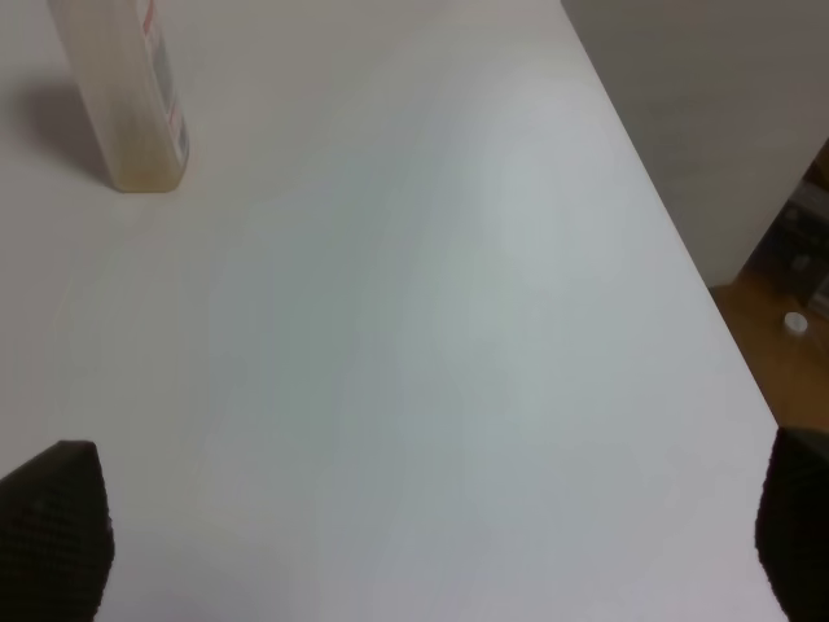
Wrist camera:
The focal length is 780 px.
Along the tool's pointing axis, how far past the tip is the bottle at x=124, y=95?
34.1 centimeters
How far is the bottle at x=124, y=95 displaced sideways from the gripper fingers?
15.8 centimeters left
